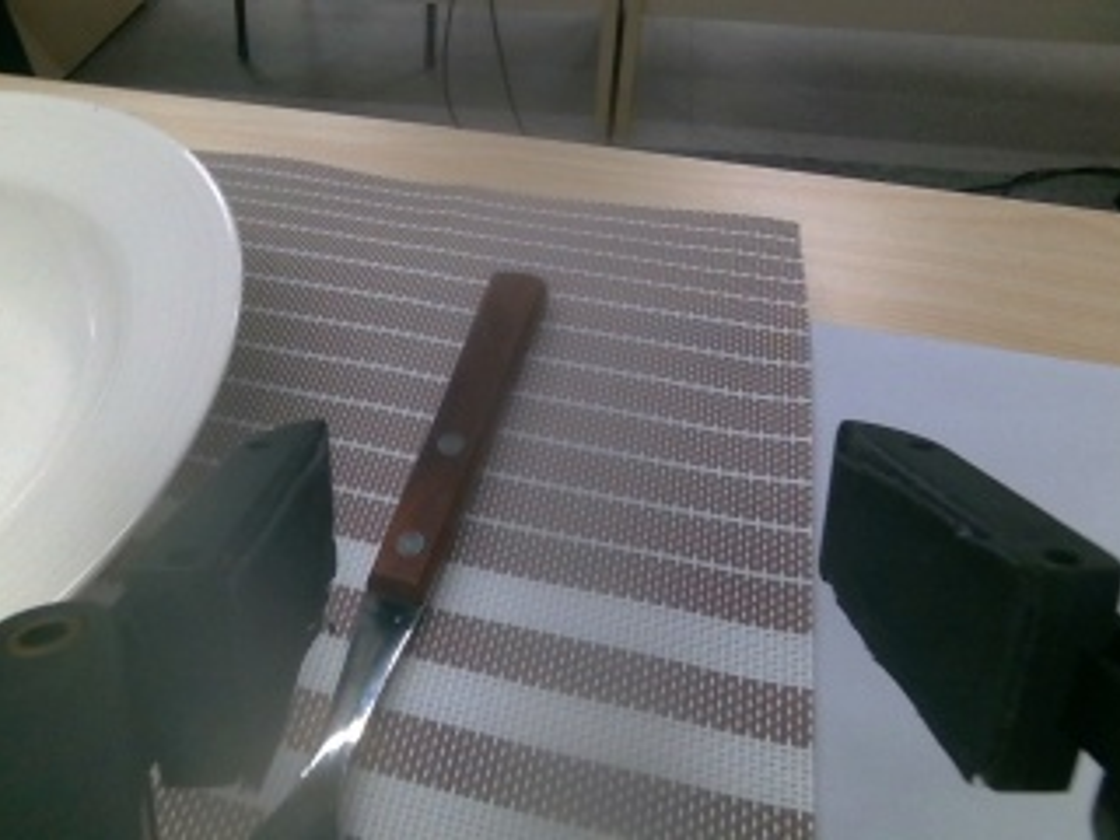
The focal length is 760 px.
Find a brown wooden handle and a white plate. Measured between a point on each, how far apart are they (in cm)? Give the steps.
Brown wooden handle: at (446, 467), depth ~ 17.3 cm
White plate: at (8, 271), depth ~ 20.8 cm
Gap in the image plane ~ 13.4 cm
Depth gap = 20.8 - 17.3 = 3.5 cm
Distance = sqrt(gap in the image plane**2 + depth gap**2) = sqrt(13.4**2 + 3.5**2) = 13.8 cm
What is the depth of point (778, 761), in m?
0.140
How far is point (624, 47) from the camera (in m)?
1.268
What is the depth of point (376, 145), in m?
0.294
